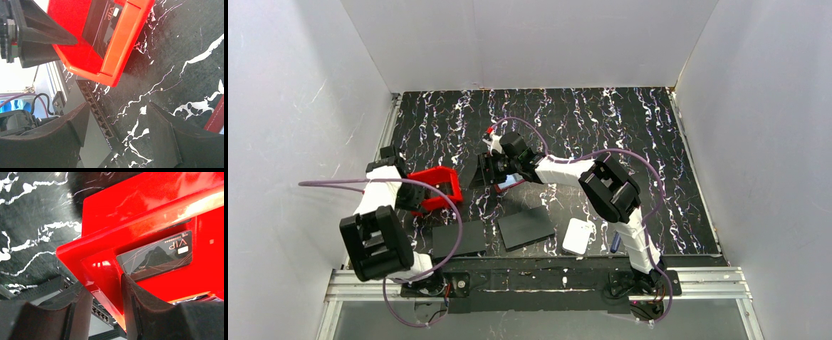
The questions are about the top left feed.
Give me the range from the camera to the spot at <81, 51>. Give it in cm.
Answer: around 25.5 cm
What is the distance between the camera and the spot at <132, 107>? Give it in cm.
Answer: around 22.3 cm
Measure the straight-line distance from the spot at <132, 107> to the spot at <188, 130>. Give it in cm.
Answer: around 15.1 cm
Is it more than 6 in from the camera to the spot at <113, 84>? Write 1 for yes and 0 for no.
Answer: 1
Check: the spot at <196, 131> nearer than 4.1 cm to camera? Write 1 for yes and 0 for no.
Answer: 0
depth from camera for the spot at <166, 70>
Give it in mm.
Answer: around 178 mm
